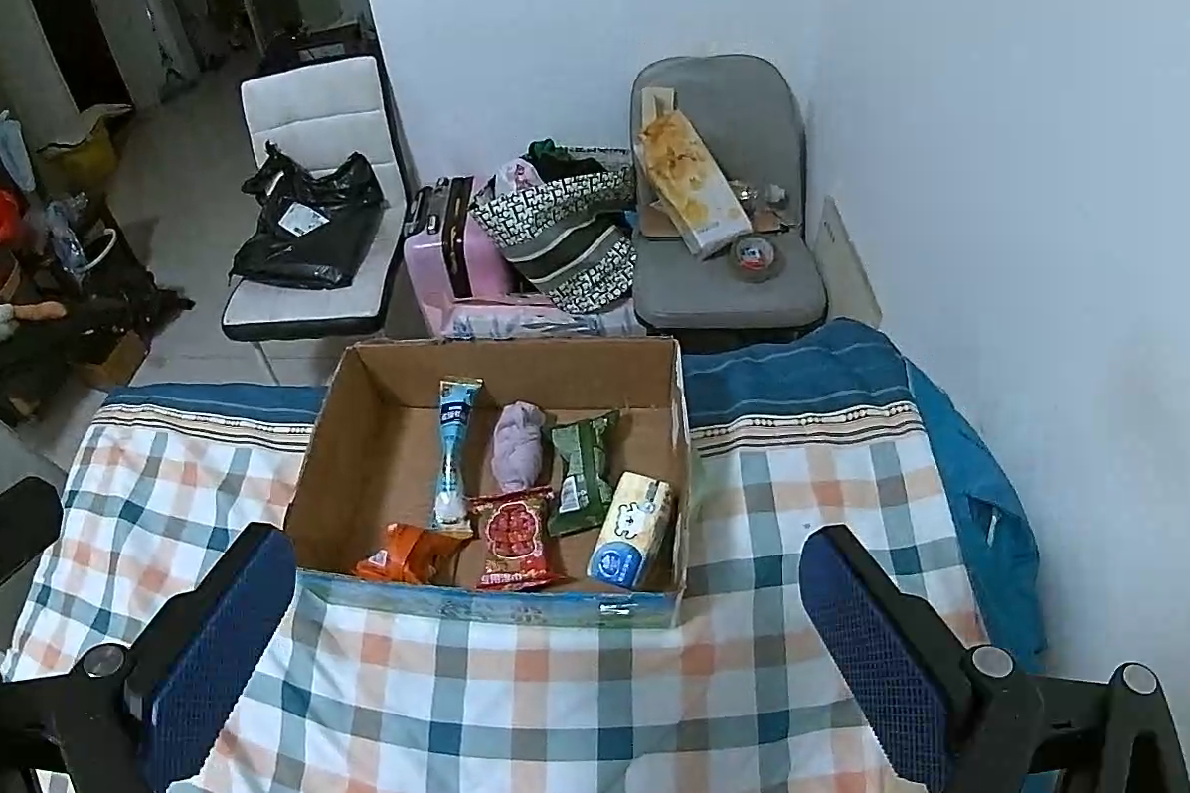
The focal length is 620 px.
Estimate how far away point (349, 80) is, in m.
1.295
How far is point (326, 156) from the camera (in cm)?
141.8
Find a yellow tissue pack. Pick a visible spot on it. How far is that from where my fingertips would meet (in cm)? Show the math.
Where the fingertips would meet: pixel (550, 518), depth: about 12.9 cm
Yellow tissue pack: pixel (630, 529), depth: about 47.7 cm
Ahead = object depth - fingertip depth = 47.7 - 12.9 = 34.8 cm
Right of the fingertips: about 6.8 cm
Down from the fingertips: about 10.8 cm
Distance = sqrt(ahead^2 + right^2 + down^2) = sqrt(34.8^2 + 6.8^2 + 10.8^2) = 37.1 cm
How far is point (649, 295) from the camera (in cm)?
122.4
